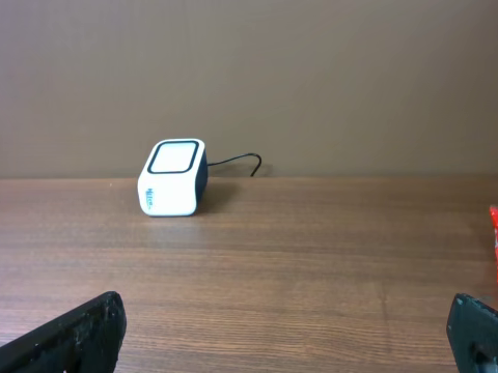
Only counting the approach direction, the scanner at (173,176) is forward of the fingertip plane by 39 cm.
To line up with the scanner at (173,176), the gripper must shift left.
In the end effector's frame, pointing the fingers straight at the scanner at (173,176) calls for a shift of 17 cm to the left and 13 cm down.
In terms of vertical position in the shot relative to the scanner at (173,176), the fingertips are further down.
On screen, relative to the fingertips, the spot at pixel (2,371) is lower.
